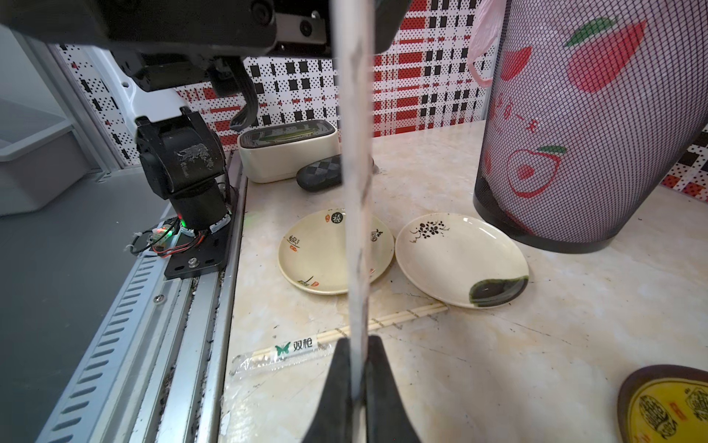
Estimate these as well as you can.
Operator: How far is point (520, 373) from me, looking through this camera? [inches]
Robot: 9in
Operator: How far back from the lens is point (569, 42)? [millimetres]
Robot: 226mm
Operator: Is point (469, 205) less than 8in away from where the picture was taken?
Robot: No
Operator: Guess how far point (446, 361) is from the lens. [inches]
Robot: 9in
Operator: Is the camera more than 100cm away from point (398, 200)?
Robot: No
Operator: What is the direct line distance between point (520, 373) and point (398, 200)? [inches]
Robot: 11in
